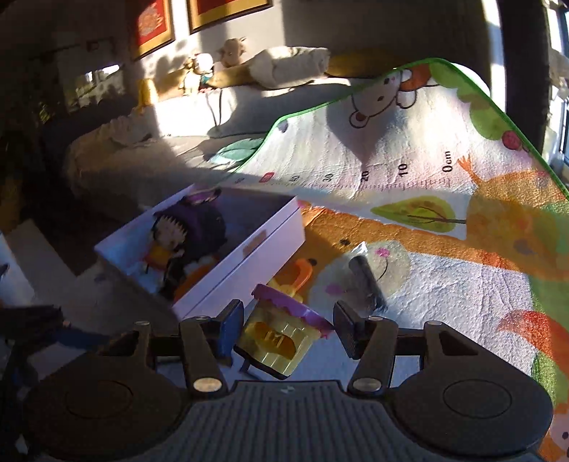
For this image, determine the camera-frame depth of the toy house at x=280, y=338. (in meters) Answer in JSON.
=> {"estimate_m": 0.120}
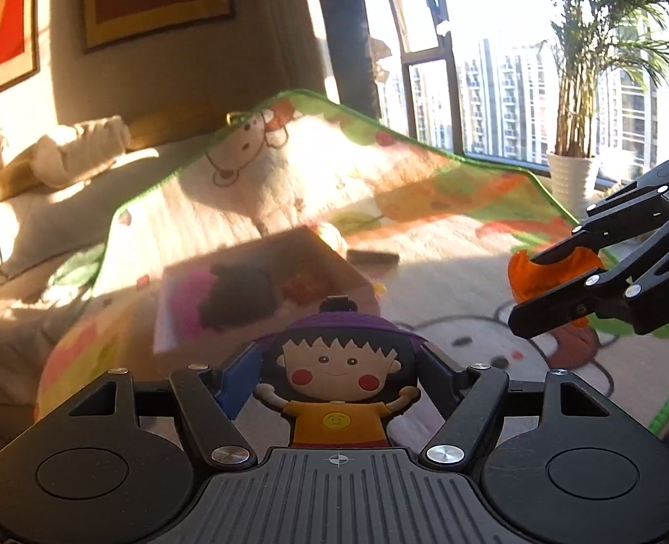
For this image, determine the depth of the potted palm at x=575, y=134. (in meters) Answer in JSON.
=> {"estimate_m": 1.557}
